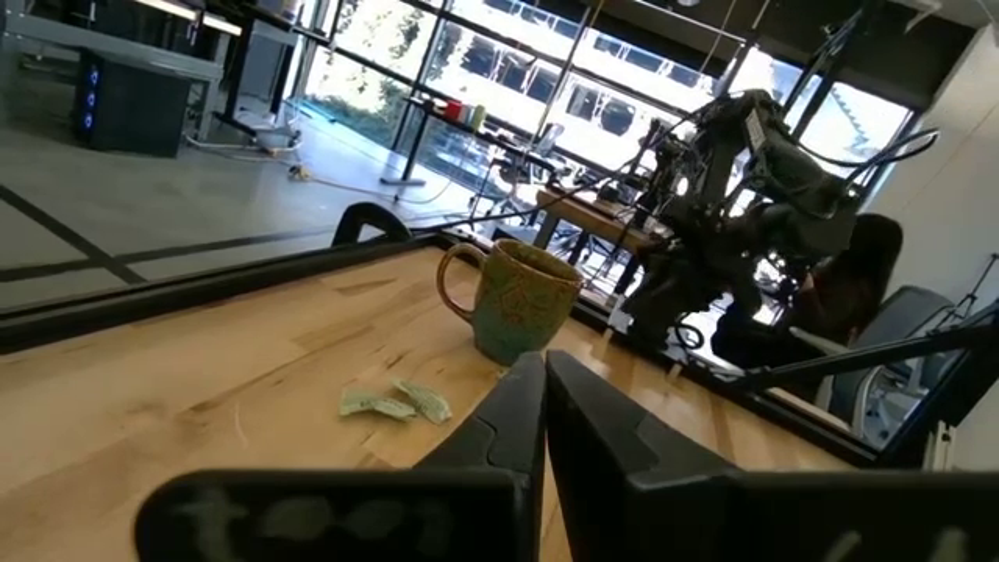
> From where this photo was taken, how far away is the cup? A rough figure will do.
501 mm
